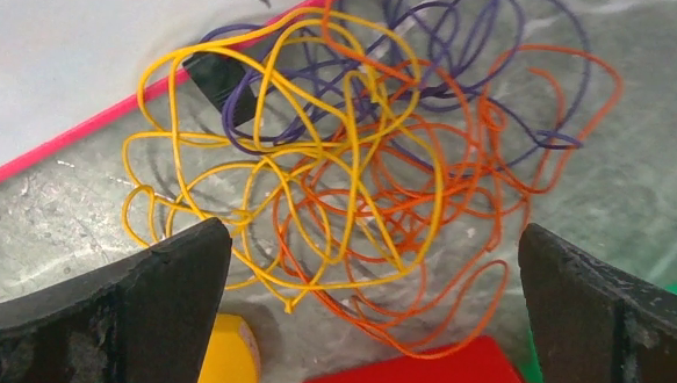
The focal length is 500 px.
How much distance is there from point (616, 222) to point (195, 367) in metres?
0.212

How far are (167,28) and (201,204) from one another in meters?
0.089

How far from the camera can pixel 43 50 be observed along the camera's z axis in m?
0.162

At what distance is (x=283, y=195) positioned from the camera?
236 mm

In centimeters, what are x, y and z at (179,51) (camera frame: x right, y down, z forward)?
(-5.3, -4.8, 17.4)

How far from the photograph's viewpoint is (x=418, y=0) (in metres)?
0.216

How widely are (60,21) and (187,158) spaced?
85 mm

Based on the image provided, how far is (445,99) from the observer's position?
0.744ft

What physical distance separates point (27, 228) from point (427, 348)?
195mm

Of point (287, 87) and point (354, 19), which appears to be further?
point (354, 19)

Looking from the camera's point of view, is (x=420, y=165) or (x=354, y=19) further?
(x=420, y=165)

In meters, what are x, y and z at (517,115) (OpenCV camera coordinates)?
(0.085, -0.036, 0.229)

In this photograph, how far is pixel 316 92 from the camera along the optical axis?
8.79 inches

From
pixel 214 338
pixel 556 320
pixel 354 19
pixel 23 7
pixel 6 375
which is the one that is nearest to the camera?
pixel 6 375

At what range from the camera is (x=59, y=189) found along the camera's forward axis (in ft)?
0.761

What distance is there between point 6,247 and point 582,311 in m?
0.240

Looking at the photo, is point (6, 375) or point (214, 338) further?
point (214, 338)

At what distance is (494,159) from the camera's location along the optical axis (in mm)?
234

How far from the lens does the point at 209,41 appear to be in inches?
7.10

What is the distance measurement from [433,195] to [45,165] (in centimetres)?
17.1

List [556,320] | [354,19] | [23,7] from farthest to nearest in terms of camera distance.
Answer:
[354,19] > [23,7] > [556,320]

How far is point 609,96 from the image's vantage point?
0.750ft

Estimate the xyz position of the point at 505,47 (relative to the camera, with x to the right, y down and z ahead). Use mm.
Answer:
(77, -67, 222)
